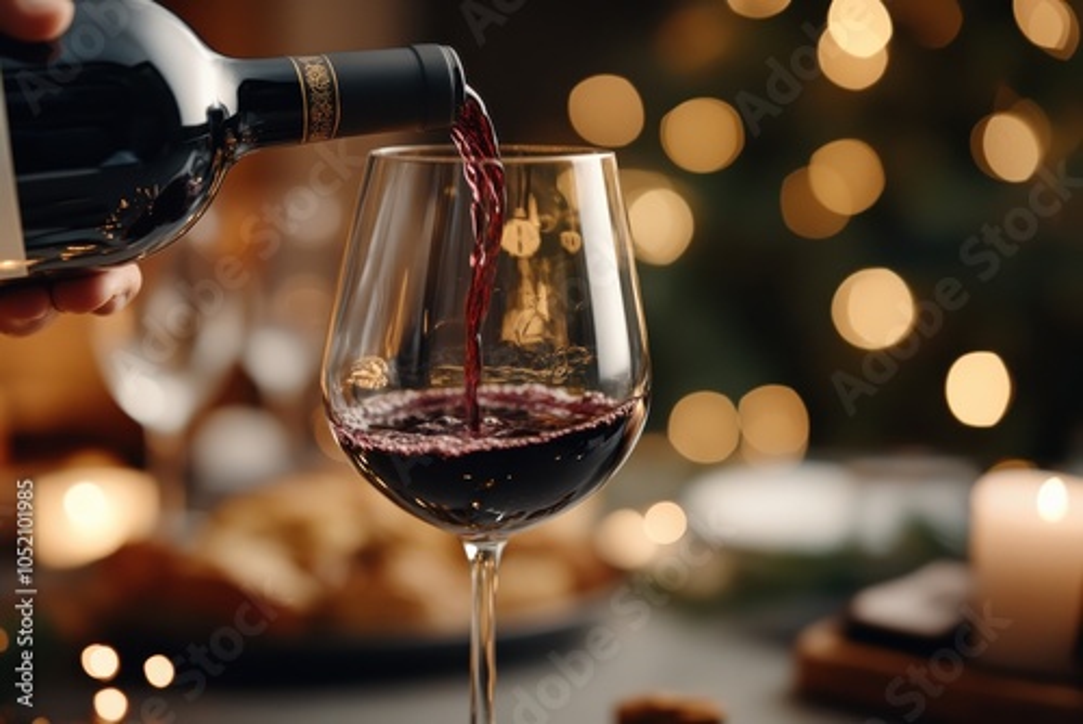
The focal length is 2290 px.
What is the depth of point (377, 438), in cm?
73.5
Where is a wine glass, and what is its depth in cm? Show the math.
Pixel: (172, 356)
Opposite edges: (167, 534), (193, 233)
Span in pixels = √((193 − 167)² + (534 − 233)²) = 302 px
Physical span ≈ 13.8 cm
Distance from the camera = focal length × physical span / span in pixels = 2290 × 13.8 / 302 = 104.6 cm
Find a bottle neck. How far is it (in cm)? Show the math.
Pixel: (345, 94)
Opposite edges: (237, 107), (464, 83)
Span in pixels = √((464 − 237)² + (107 − 83)²) = 228 px
Physical span ≈ 7.3 cm
Distance from the camera = focal length × physical span / span in pixels = 2290 × 7.3 / 228 = 73.3 cm
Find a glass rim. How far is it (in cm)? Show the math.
Pixel: (505, 152)
Opposite edges: (371, 152), (614, 152)
Span in pixels = 614 − 371 = 243 px
Physical span ≈ 8.0 cm
Distance from the camera = focal length × physical span / span in pixels = 2290 × 8.0 / 243 = 75.4 cm
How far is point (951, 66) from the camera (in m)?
1.428
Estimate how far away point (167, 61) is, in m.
0.739
